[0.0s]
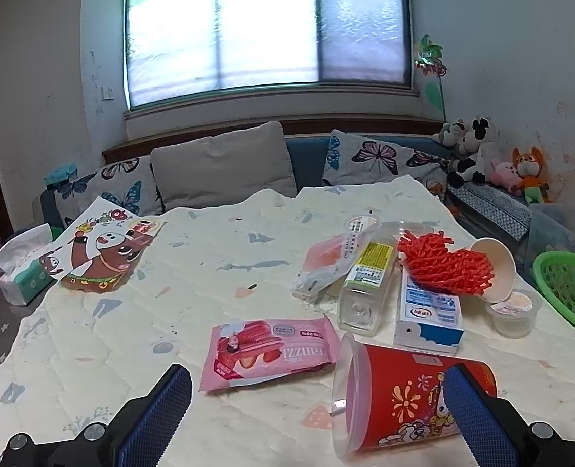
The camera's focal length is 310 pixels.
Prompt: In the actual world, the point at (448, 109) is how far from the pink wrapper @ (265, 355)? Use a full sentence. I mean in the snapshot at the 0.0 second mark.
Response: A string stretched from the point at (448, 109) to the pink wrapper @ (265, 355) would measure 1.91 metres.

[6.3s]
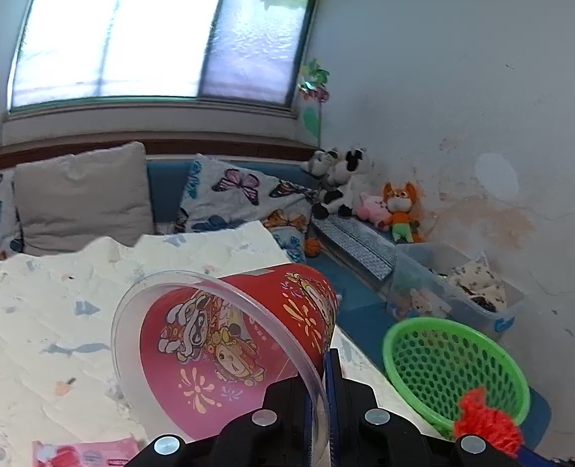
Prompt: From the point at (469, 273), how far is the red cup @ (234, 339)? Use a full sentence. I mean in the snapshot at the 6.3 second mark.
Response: The straight-line distance between the point at (469, 273) and the red cup @ (234, 339) is 0.94 metres.

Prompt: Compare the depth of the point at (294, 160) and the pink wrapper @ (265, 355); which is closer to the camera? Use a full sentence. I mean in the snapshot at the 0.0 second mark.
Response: Weighing the point at (294, 160) against the pink wrapper @ (265, 355) for camera distance, the nearer is the pink wrapper @ (265, 355).

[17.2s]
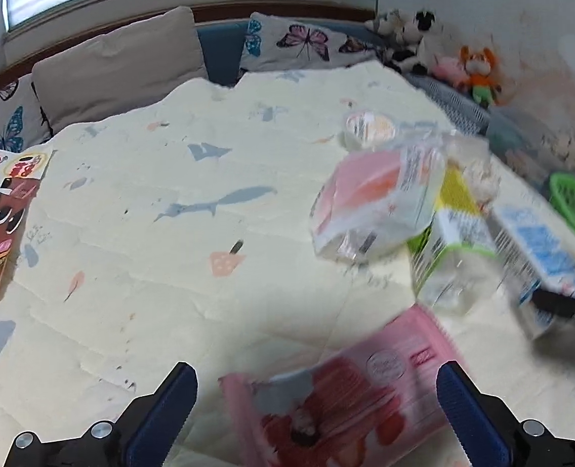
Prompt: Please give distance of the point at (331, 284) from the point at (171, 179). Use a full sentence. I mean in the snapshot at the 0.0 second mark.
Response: The point at (331, 284) and the point at (171, 179) sit about 1.12 metres from each other.

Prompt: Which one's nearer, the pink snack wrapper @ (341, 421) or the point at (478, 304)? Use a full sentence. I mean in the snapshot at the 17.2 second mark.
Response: Measured from the camera, the closer of the pink snack wrapper @ (341, 421) and the point at (478, 304) is the pink snack wrapper @ (341, 421).

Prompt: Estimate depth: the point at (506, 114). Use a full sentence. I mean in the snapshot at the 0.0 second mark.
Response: The distance between the camera and the point at (506, 114) comes out to 1.17 metres.

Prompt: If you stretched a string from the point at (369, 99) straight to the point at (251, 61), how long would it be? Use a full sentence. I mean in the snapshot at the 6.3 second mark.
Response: As the crow flies, the point at (369, 99) to the point at (251, 61) is 0.96 metres.

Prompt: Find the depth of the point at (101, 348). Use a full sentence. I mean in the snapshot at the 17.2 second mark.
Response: The picture puts the point at (101, 348) at a depth of 0.16 metres.

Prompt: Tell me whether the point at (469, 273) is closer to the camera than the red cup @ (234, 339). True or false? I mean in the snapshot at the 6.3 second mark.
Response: false

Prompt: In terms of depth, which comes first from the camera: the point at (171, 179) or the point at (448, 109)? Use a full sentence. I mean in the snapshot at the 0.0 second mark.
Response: Comparing how far the point at (171, 179) and the point at (448, 109) are from the camera, the nearer is the point at (171, 179).

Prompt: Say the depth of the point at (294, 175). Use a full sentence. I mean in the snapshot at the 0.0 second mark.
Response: Looking through the camera, the point at (294, 175) is about 1.42 metres away.

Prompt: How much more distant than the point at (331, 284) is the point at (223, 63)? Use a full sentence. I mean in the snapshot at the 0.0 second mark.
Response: The distance from the camera to the point at (223, 63) exceeds that to the point at (331, 284) by 1.54 metres.

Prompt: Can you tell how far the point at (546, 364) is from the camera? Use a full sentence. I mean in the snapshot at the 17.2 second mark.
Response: Relative to the camera, the point at (546, 364) sits at a depth of 0.16 metres.

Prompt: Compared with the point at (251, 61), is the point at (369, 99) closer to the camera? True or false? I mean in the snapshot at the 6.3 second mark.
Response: true

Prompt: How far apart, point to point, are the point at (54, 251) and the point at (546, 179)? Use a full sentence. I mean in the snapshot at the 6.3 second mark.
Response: The point at (54, 251) and the point at (546, 179) are 1.78 metres apart.

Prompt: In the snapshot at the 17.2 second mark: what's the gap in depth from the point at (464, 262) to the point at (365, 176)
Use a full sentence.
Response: Along the optical axis, the point at (365, 176) is offset behind the point at (464, 262) by 0.06 metres.

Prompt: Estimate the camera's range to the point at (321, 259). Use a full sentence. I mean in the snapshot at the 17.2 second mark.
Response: The point at (321, 259) is at a depth of 0.22 metres.

